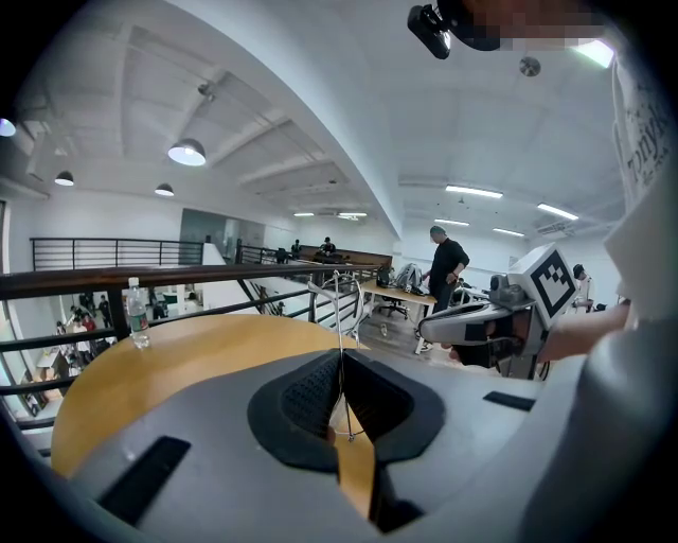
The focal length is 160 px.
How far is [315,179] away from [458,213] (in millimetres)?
5491

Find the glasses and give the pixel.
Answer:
[340, 318]

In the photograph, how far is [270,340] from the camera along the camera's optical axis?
1.895ft

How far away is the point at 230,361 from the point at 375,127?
10.400 feet

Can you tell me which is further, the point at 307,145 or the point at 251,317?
the point at 307,145

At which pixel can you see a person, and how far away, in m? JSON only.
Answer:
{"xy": [444, 264], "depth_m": 1.967}

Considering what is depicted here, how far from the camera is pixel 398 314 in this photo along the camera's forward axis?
136.71 inches

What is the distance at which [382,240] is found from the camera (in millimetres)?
6210

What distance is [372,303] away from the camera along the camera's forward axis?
3.059 meters

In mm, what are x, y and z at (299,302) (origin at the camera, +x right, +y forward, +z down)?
(-999, 3891, 779)

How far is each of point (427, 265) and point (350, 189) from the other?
4118mm

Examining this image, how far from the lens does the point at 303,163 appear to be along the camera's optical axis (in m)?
3.899

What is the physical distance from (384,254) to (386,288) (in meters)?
4.329

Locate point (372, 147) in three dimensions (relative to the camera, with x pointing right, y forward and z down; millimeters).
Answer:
(506, 2054, -1890)

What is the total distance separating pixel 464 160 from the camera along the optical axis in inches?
103.46

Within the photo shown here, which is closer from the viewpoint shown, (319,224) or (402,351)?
(402,351)

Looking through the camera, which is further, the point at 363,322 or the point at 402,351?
the point at 363,322

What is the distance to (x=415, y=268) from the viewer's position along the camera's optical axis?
2305 millimetres

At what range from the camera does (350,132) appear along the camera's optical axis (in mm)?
1415
